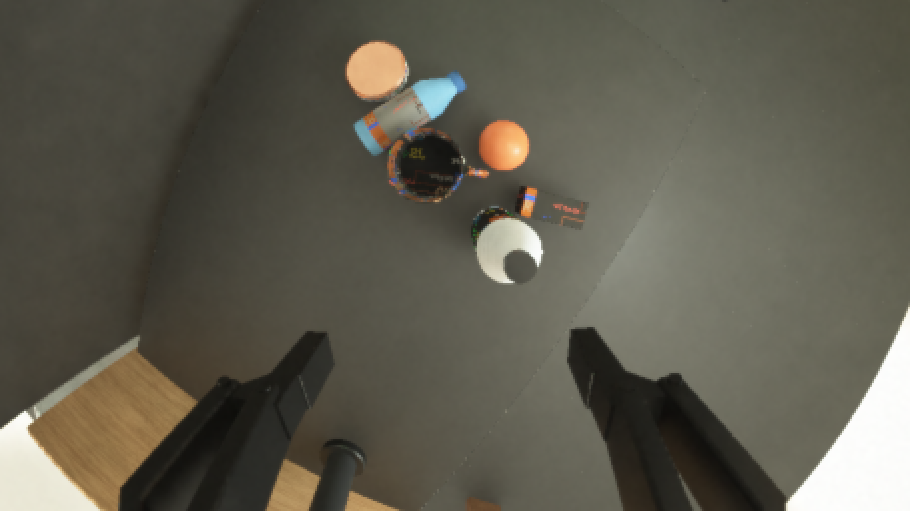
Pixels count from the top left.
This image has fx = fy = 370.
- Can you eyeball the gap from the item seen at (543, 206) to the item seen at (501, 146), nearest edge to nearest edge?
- Approx. 1.2 inches.
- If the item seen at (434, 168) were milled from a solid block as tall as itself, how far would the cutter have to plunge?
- Approx. 3.6 inches.
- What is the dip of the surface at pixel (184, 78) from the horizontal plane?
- Approx. 90 deg.
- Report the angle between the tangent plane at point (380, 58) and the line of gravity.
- Approx. 90 deg.
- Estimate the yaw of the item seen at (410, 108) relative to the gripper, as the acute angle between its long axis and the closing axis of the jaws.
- Approx. 31 deg.
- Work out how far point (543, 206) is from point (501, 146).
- Approx. 3.9 inches.
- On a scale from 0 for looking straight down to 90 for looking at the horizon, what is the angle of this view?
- Approx. 13 deg.
